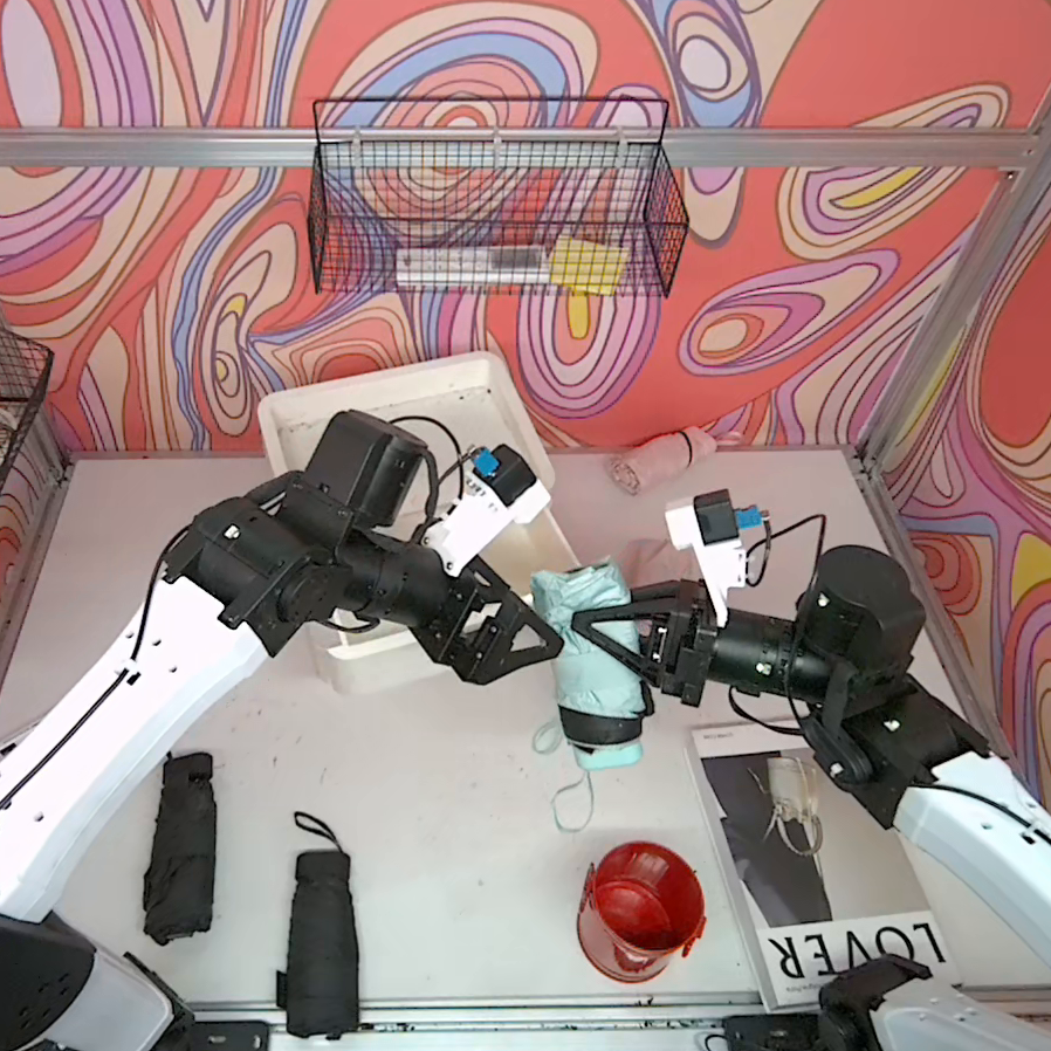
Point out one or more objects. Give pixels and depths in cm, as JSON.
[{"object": "red metal bucket", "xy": [643, 905], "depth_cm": 82.1}]
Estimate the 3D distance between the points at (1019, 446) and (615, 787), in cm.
58.9
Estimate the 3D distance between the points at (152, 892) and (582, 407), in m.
0.817
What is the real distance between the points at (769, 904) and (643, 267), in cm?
65.9
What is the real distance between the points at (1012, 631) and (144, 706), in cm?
98.0
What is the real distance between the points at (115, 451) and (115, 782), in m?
0.906
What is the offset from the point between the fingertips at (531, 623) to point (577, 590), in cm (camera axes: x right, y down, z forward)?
3.2, -2.7, -2.0
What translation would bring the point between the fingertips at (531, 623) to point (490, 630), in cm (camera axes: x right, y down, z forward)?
-3.8, -0.5, -9.0
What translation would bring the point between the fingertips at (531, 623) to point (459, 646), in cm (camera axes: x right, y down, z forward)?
-5.9, 0.7, -8.2
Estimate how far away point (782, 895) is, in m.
0.808
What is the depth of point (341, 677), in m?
0.796
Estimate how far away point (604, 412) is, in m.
1.227
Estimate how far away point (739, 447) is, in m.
1.261
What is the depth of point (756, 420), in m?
1.245
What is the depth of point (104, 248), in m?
1.024
